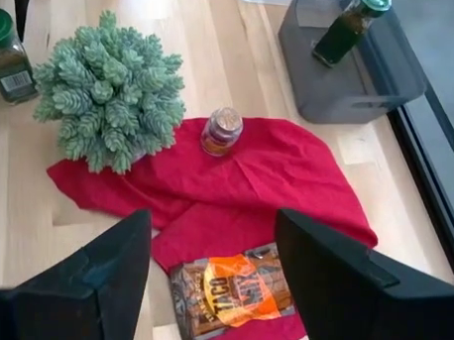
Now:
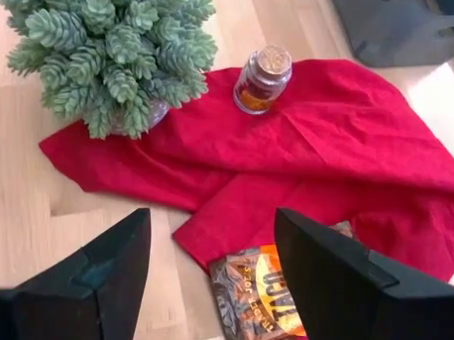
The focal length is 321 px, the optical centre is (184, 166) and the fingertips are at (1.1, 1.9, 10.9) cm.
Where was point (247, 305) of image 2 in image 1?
[196, 301]
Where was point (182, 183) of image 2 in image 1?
[154, 207]
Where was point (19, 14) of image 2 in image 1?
[45, 83]
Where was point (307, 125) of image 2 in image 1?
[252, 168]
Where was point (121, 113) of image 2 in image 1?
[112, 156]
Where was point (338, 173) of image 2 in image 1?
[269, 207]
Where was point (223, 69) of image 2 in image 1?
[195, 118]
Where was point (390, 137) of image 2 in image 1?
[310, 182]
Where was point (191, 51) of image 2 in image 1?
[163, 119]
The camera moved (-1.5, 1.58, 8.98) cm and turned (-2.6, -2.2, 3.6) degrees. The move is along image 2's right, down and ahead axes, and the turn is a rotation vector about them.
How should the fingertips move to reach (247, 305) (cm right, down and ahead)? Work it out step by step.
In image 1: (196, 301)
Lens distortion: small
With the camera's turn undone = (196, 301) rotated by (2.6, 2.2, -3.6) degrees = (216, 283)
Disparity in x = 216 - 247 = -31 px
Pixels from centre = 216 - 184 = 32 px
Depth = (focal length * move right - pixels from centre * move ahead) / disparity = (321 * (-1.5) - 32 * 8.98) / (-31) = (-481.5 - 287.36) / (-31) = -768.86 / (-31) = 24.8 cm
Right of the camera = (x - centre x) * depth / focal length = (247 - 184) * 24.8 / 321 = 4.9 cm
Down from the camera = (y - centre y) * depth / focal length = (305 - 166) * 24.8 / 321 = 10.7 cm
Offset = (right, down, depth) - fingertips = (4.9, 10.7, 24.8) - (1.1, 1.9, 10.9) = (3.8, 8.8, 13.9) cm
Between the fingers? no
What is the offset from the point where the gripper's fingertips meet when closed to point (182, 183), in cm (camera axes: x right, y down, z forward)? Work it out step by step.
In image 1: (154, 207)
Lens distortion: small, but there's too little parallax to triangulate reliably
Depth by eye: about 26.9 cm
Right of the camera = (x - centre x) * depth / focal length = (182 - 184) * 26.9 / 321 = -0.2 cm
Down from the camera = (y - centre y) * depth / focal length = (183 - 166) * 26.9 / 321 = 1.4 cm
Offset = (right, down, depth) - fingertips = (-0.2, 1.4, 26.9) - (1.1, 1.9, 10.9) = (-1.3, -0.5, 16.0) cm
Between the fingers? no
